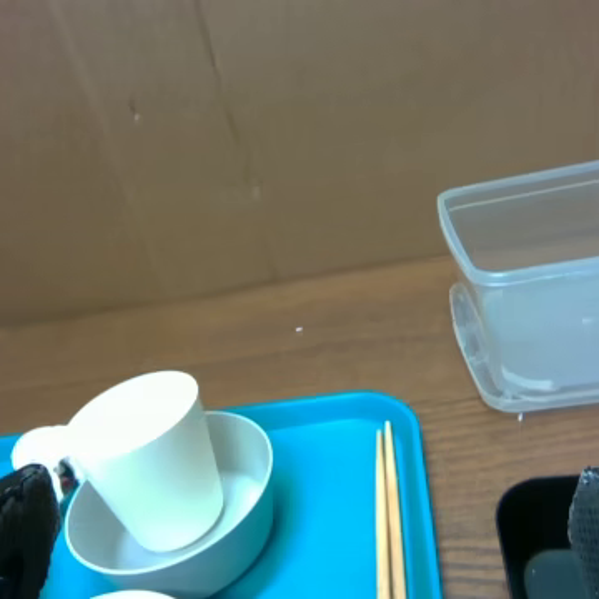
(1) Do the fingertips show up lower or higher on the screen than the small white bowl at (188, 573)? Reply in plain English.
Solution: The fingertips are higher in the photo.
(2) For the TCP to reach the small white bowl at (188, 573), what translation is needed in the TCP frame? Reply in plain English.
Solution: The move is 62 mm left, 165 mm down and 114 mm forward.
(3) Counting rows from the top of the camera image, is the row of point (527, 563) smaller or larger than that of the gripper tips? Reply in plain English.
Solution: The row number is larger for point (527, 563).
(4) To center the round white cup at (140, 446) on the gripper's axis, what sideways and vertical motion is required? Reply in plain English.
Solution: The in-plane displacement from the gripper axis to the round white cup at (140, 446) amounts to 87 mm left and 111 mm down.
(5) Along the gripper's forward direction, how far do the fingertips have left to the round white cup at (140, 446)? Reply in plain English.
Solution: The round white cup at (140, 446) is 144 mm ahead.
